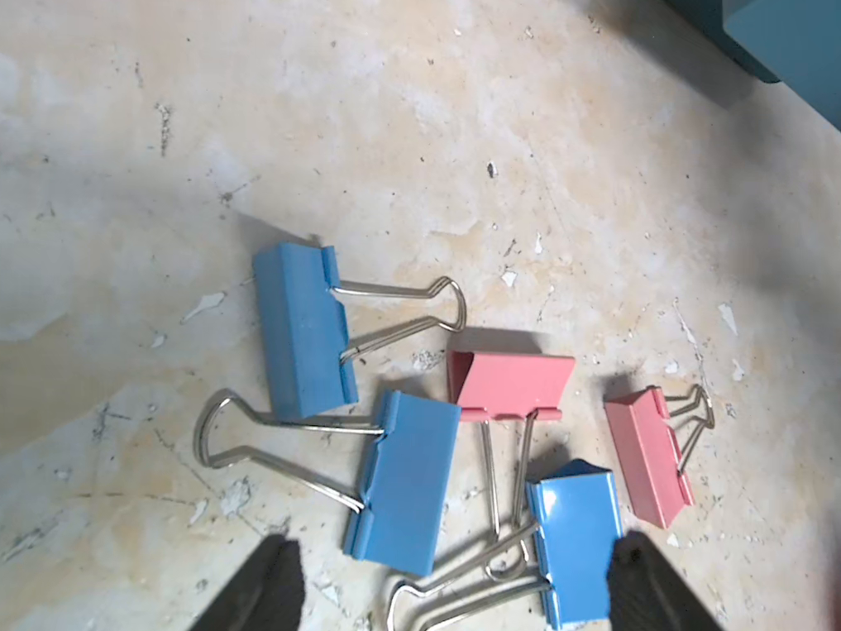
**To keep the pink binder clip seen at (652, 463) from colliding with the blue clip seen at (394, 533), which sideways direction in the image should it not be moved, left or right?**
left

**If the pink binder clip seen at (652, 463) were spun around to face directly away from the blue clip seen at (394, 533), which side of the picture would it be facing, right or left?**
right

